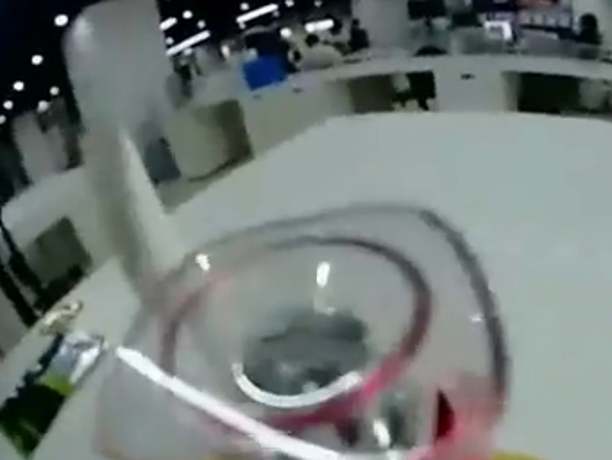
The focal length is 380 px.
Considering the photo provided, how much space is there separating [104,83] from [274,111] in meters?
2.46

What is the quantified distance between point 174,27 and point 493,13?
4.29 metres

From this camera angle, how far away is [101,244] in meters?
1.78

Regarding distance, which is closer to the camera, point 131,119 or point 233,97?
point 233,97

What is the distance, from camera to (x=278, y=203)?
518 mm

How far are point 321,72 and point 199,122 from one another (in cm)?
125.2

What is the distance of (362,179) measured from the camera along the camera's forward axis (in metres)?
0.52

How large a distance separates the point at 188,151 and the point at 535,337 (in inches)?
139.71

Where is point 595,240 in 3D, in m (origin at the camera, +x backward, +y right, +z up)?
(-0.268, 0.260, 0.000)

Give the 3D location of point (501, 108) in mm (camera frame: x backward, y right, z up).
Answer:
(-1774, 1025, 706)

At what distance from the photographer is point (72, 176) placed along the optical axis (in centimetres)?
172.0

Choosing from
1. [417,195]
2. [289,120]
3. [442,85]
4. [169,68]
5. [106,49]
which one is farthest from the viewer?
[169,68]

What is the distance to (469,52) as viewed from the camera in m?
2.81

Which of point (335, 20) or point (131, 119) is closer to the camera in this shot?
point (131, 119)

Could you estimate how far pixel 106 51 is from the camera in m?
3.54

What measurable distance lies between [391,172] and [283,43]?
15.499 ft

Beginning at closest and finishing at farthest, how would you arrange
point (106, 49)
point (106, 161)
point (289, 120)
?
point (106, 161) < point (289, 120) < point (106, 49)

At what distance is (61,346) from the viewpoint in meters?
0.35

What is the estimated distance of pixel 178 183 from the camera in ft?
12.23

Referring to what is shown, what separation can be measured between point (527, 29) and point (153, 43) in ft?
14.70

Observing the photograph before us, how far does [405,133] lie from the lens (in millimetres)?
689

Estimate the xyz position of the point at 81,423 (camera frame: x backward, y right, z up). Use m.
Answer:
(-0.242, -0.197, -0.147)
